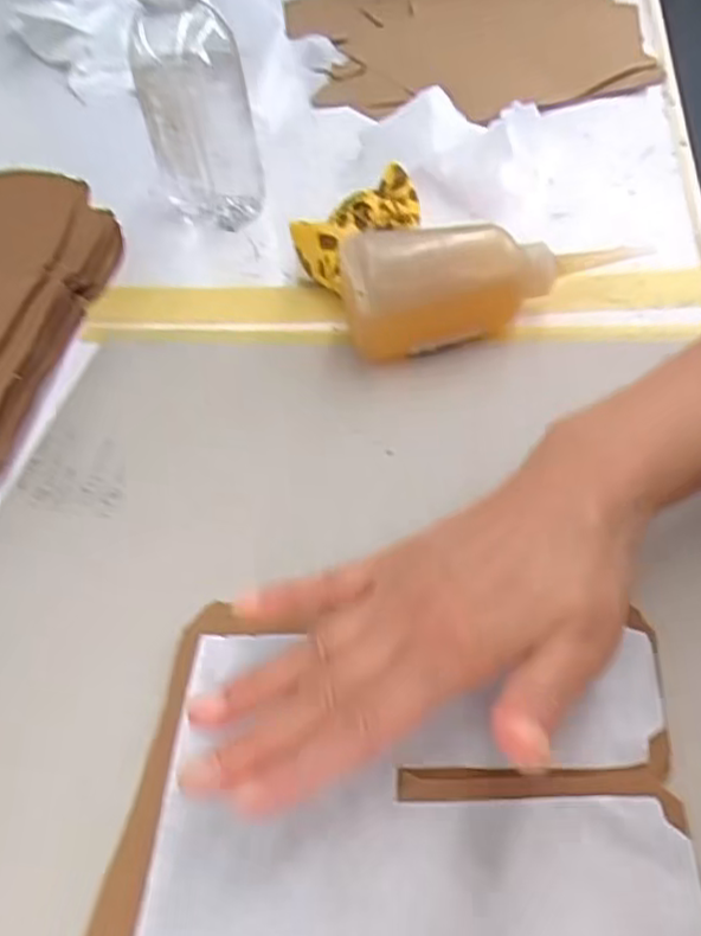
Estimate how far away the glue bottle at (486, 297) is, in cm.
44.4
